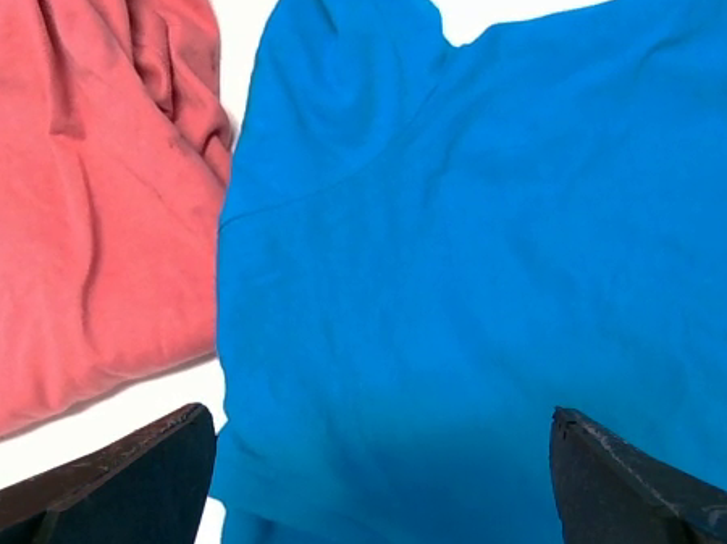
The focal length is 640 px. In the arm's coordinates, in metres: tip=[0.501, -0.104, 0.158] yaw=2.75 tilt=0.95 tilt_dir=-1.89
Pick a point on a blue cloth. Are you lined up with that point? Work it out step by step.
Blue cloth: pixel (642, 210)
Where the gripper would land if it went straight down: (424, 404)
Gap right in the picture ≈ 0.096 m
Gap up in the picture ≈ 0.085 m
Picture right, in the arm's axes = (cos(yaw), sin(yaw)) = (cos(2.75), sin(2.75)) = (-0.924, 0.382)
Picture up, in the arm's axes = (-sin(yaw), cos(yaw)) = (-0.382, -0.924)
Move = gap right × picture right + gap up × picture up = 0.096 × (-0.924, 0.382) + 0.085 × (-0.382, -0.924) = (-0.121, -0.042) m
Target = tip + move = (0.501, -0.104) + (-0.121, -0.042) = (0.380, -0.146) m
Distance to move = √((-0.121)² + (-0.042)²) = 0.128 m
Lined up (within 0.02 m)? 0.128 ≥ 0.02, so no
